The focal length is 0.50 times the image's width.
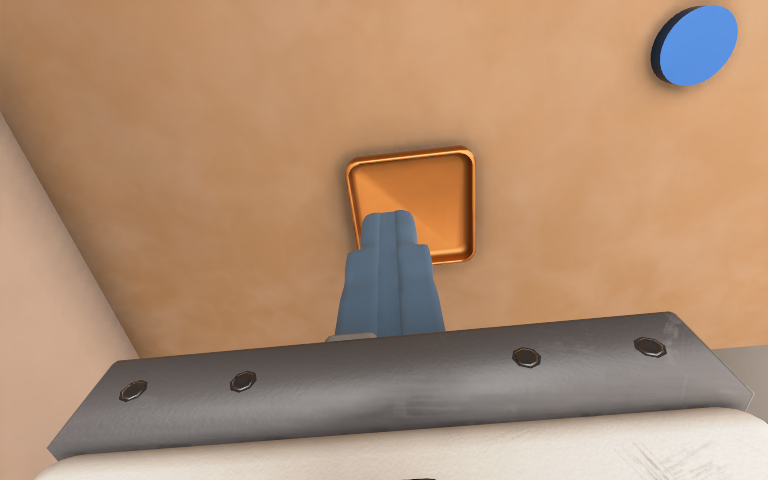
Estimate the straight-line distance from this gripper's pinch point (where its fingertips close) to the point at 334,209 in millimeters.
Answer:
145

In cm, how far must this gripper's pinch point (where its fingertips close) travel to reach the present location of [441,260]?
15.3

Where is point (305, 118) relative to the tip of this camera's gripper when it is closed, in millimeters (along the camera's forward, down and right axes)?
(105, -80, -56)

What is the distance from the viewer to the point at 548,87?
0.260 metres

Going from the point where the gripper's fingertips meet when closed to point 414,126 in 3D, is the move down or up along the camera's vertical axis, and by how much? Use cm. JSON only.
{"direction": "up", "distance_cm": 7.5}

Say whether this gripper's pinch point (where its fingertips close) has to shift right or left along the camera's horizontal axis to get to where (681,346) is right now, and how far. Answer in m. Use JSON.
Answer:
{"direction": "right", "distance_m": 0.048}

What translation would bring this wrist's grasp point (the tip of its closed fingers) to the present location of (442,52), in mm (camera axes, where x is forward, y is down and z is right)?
(86, -115, 34)

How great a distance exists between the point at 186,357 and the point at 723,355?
919 millimetres

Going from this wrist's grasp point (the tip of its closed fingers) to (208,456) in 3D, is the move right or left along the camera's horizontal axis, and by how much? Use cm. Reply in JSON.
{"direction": "left", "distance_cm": 2.8}

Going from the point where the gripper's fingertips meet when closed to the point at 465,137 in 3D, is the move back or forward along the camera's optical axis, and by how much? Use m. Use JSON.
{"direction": "forward", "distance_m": 0.112}

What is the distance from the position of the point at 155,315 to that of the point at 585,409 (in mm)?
376

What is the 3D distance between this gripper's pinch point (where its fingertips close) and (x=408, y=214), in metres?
0.014

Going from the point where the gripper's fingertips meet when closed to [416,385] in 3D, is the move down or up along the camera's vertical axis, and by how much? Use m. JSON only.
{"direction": "down", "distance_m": 0.027}

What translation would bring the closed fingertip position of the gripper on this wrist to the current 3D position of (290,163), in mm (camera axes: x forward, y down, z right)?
(121, -52, -70)

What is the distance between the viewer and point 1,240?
259mm

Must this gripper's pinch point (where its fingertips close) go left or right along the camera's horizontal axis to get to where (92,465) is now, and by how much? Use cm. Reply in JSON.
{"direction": "left", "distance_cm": 4.6}

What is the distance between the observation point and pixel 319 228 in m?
0.310

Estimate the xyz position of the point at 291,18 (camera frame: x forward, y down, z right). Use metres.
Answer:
(0.241, -0.134, -0.056)

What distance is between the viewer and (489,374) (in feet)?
0.218

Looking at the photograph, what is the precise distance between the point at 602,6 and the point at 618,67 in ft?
0.128
